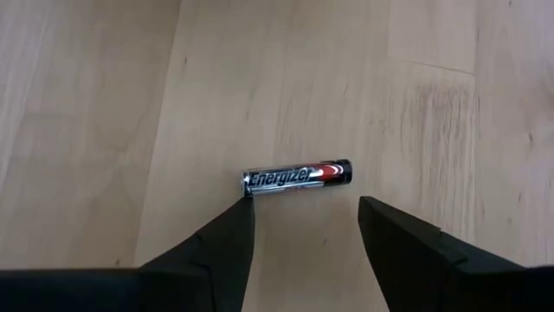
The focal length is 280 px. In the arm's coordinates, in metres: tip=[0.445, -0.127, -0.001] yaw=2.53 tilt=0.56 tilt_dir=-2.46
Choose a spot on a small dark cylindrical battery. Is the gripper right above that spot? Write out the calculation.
Small dark cylindrical battery: pixel (330, 172)
Where the gripper would land: (303, 205)
Error right in the image ≈ 0.009 m
Error up in the image ≈ 0.012 m
Image right, in the arm's axes = (cos(yaw), sin(yaw)) = (cos(2.53), sin(2.53)) = (-0.819, 0.574)
Image up, in the arm's axes = (-sin(yaw), cos(yaw)) = (-0.574, -0.819)
Move = error right × image right + error up × image up = 0.009 × (-0.819, 0.574) + 0.012 × (-0.574, -0.819) = (-0.014, -0.005) m
Target = tip + move = (0.445, -0.127) + (-0.014, -0.005) = (0.431, -0.132) m
Length of the move = √((-0.014)² + (-0.005)²) = 0.015 m
Lined up (within 0.02 m)? 0.015 < 0.02, so yes
